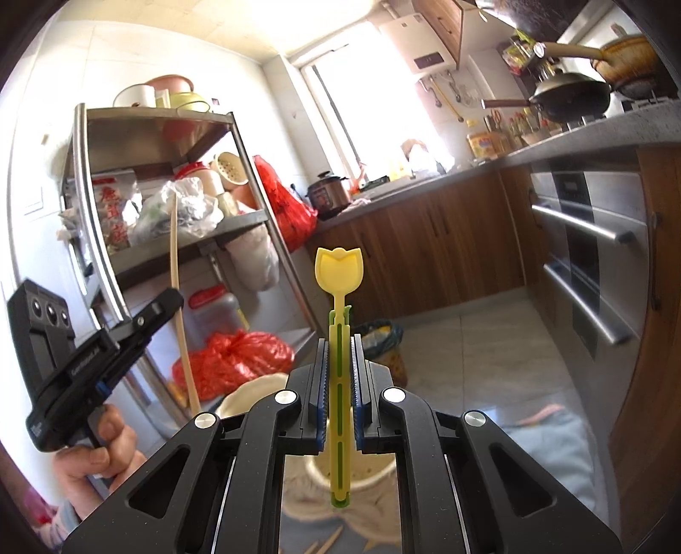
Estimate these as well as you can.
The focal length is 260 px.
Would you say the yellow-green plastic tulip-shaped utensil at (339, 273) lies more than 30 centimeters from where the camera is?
no

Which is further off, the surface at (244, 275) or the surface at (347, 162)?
surface at (347, 162)

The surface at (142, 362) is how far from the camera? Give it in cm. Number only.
37

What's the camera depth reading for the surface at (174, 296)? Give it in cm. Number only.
17

